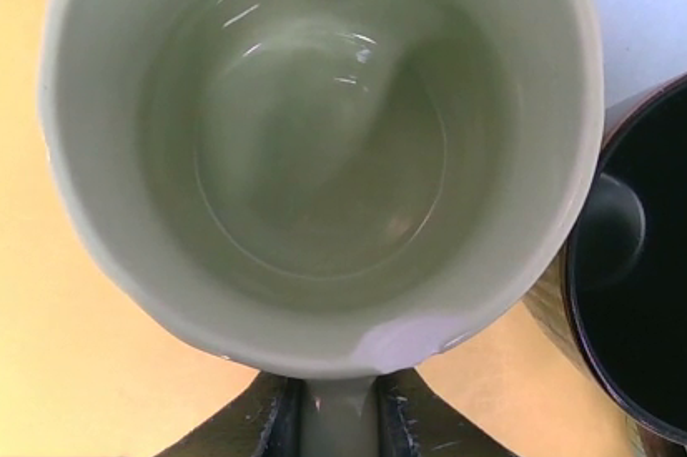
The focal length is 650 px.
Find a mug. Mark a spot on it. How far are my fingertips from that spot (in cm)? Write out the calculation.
Where the fingertips would meet: pixel (339, 353), depth ≈ 14.9 cm
Mug: pixel (321, 92), depth ≈ 15.5 cm
Ahead = object depth − fingertip depth = 15.5 − 14.9 = 0.6 cm
Right of the fingertips ≈ -0.4 cm
Down from the fingertips ≈ -6.2 cm
Straight-line distance = √(ahead² + right² + down²) = √(0.6² + (-0.4)² + (-6.2)²) = 6.2 cm
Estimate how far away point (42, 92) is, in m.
0.100
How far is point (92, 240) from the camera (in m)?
0.101
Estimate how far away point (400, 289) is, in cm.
13.4
